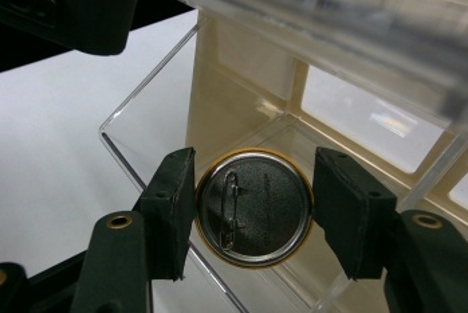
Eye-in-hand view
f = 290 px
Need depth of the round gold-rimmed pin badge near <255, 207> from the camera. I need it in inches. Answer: 3.5
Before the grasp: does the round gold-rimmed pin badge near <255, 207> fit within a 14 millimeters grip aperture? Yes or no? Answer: no
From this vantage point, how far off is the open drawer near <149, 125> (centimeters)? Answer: 27.7
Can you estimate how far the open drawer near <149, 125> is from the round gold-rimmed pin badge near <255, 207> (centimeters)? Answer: 21.1
